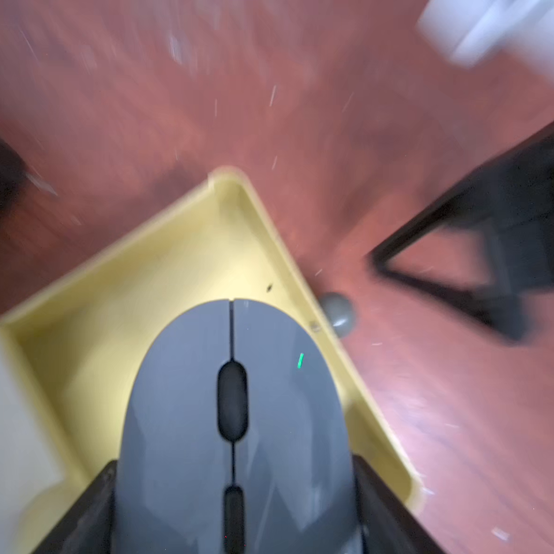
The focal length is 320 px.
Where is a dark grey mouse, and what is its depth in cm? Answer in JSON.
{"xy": [235, 484], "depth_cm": 7.0}
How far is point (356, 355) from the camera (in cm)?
22.9
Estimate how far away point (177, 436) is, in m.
0.074
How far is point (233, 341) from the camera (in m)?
0.082
